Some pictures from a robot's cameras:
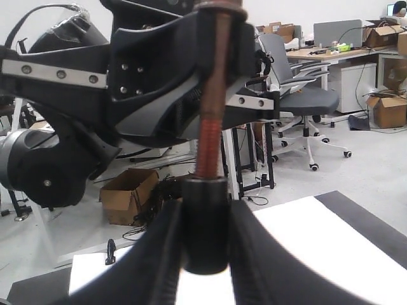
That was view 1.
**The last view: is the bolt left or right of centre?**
left

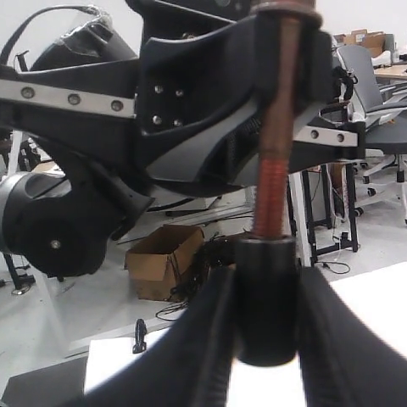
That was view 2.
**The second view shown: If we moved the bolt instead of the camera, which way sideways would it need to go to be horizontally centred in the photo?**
right

